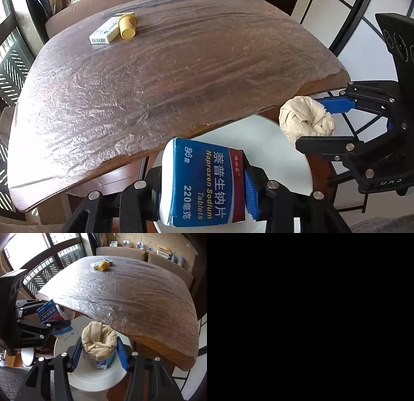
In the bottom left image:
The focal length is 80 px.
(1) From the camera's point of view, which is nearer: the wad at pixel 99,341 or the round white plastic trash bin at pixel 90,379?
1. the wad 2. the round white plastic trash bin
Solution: 1.
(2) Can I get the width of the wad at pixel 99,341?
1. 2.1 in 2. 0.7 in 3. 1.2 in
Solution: 1.
